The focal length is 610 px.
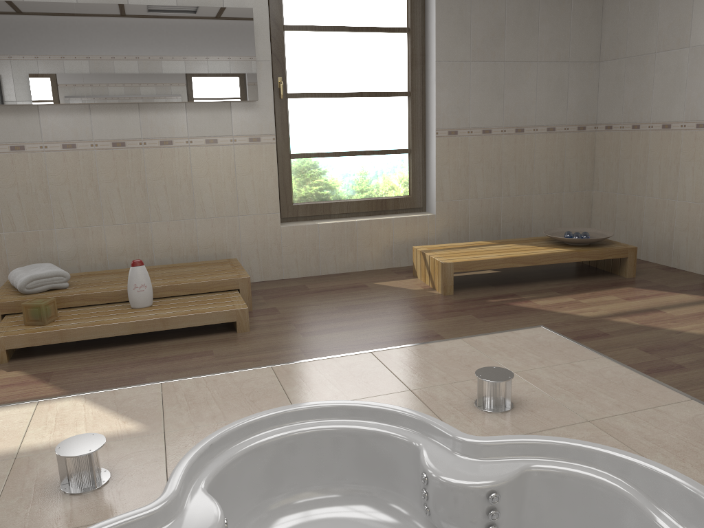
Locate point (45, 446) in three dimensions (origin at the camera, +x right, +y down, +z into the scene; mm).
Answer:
(-1109, 660, 2203)

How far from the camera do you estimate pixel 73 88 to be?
3.83 metres

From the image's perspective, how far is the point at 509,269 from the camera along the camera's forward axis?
185 inches

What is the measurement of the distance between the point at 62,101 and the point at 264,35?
1.39m

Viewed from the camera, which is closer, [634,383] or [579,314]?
[634,383]

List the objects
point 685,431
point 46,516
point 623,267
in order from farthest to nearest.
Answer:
point 623,267 → point 685,431 → point 46,516

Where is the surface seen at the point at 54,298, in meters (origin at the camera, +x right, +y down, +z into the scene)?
(-1.58, 0.18, 3.24)

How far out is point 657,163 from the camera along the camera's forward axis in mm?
4619

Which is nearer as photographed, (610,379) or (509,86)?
(610,379)

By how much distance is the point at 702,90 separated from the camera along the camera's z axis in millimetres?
4190

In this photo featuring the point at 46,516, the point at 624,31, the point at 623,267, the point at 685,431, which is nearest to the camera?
the point at 46,516

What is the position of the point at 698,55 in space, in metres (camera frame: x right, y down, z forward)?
(2.38, -1.44, 4.19)

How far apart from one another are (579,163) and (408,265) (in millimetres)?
1760

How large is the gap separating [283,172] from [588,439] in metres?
3.10

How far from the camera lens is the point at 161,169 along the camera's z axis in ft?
13.7

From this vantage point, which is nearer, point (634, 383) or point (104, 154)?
point (634, 383)

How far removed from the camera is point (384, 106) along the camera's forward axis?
478cm

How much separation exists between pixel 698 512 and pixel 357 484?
119 centimetres

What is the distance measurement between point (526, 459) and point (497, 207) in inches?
127

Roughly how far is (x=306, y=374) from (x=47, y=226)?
2.31 m

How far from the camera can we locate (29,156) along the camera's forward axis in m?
3.91

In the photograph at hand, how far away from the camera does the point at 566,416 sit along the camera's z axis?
2302mm

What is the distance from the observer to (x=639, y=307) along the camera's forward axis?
11.9 ft
